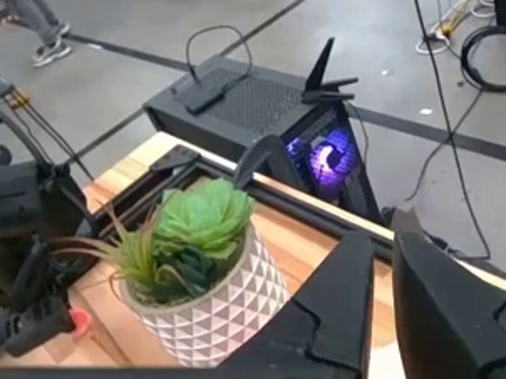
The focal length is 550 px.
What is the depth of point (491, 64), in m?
2.362
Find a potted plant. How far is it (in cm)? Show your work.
Pixel: (203, 292)
Endpoints: (137, 314), (251, 200)
Apparent span = √((251 - 137)² + (314 - 200)²) = 161 px
Physical span ≈ 13.6 cm
Distance = focal length × physical span / apparent span = 550 × 13.6 / 161 = 46.5 cm
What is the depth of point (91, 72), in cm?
367.5
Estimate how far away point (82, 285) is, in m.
0.701
